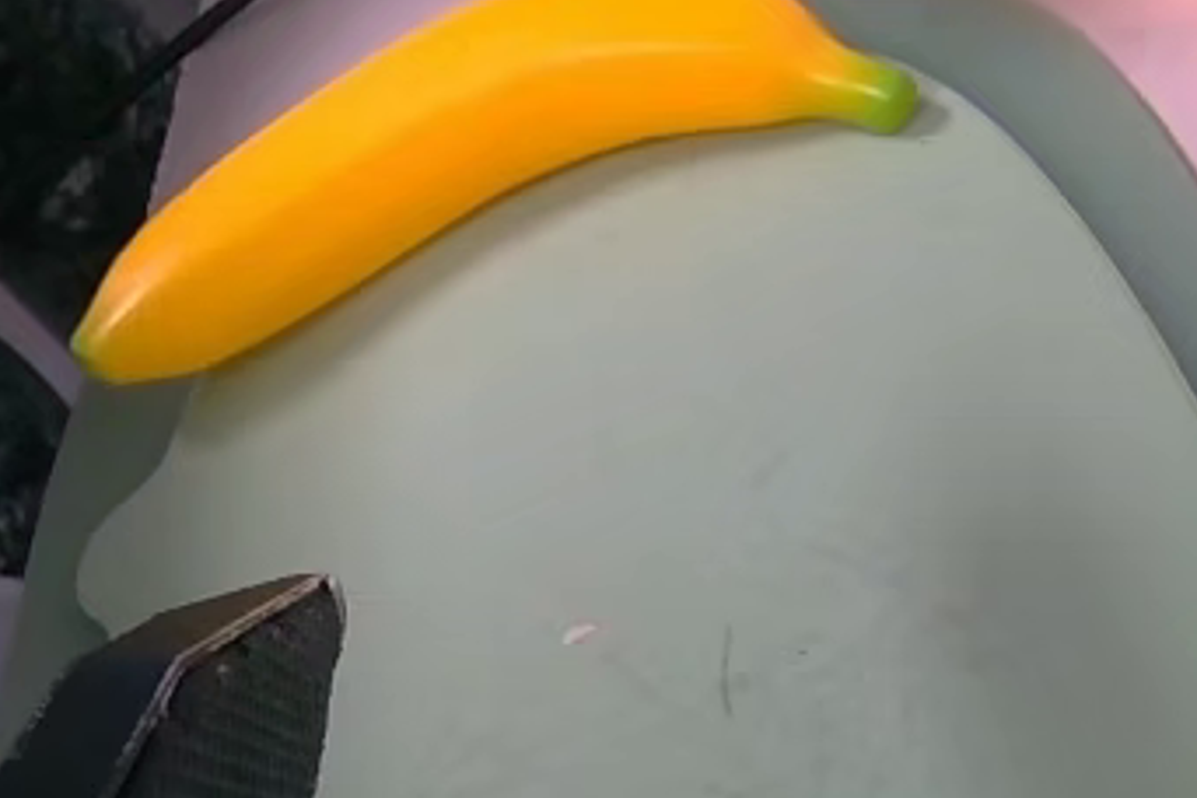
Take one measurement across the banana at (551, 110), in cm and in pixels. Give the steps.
Real span ≈ 13.5 cm
Edges: (117, 260), (812, 20)
Apparent span = √((812 - 117)² + (260 - 20)²) = 735 px
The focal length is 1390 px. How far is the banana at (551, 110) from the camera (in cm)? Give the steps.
Distance from the camera = focal length · real span / apparent span = 1390 · 13.5 / 735 = 25.5 cm
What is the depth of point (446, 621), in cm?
21.6
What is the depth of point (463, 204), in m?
0.262
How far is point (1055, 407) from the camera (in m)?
0.200
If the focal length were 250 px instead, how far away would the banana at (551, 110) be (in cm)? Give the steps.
Distance from the camera = focal length · real span / apparent span = 250 · 13.5 / 735 = 4.6 cm
